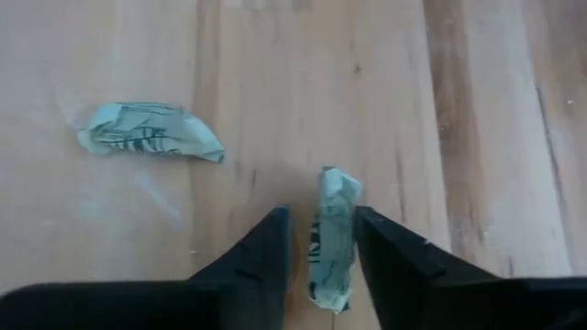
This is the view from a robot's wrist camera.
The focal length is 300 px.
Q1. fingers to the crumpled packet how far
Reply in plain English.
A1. Measured at the fingertips, my distance to the crumpled packet is 2.4 centimetres.

